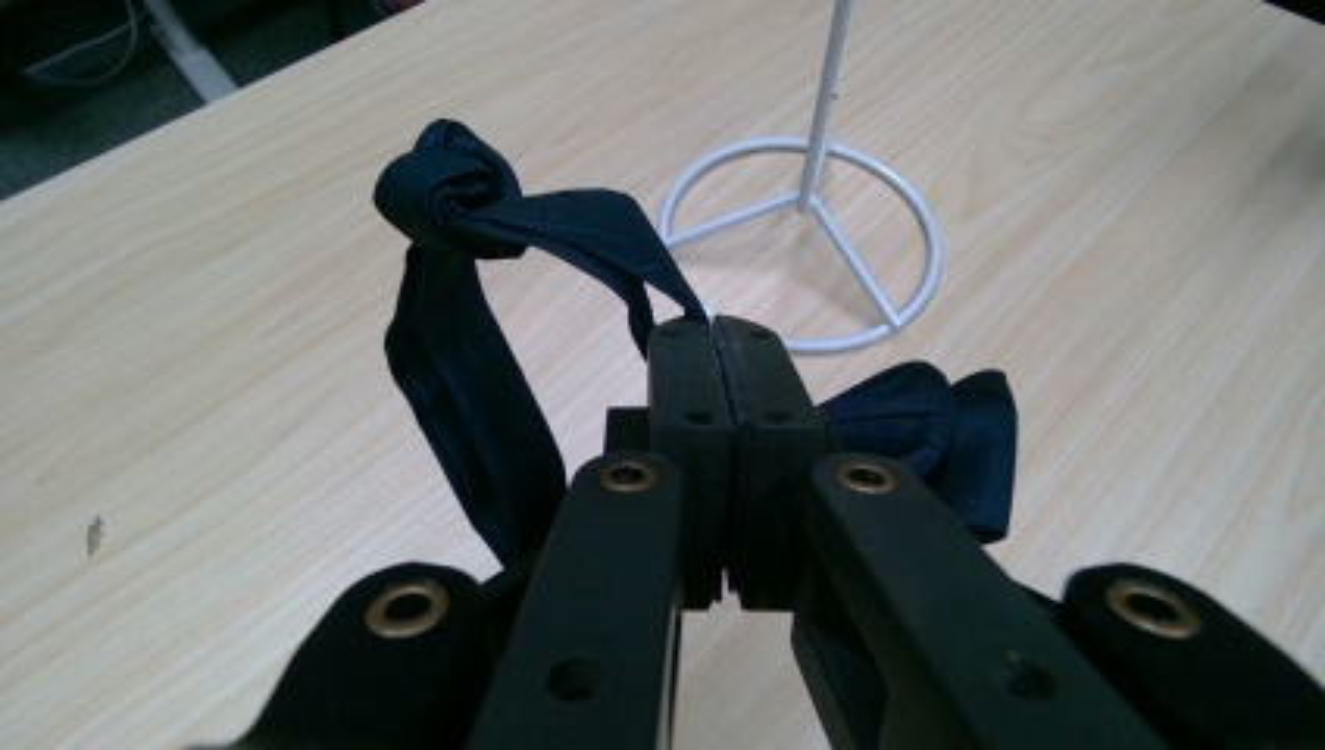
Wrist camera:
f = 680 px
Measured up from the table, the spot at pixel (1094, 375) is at 0 mm.
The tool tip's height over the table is 165 mm.
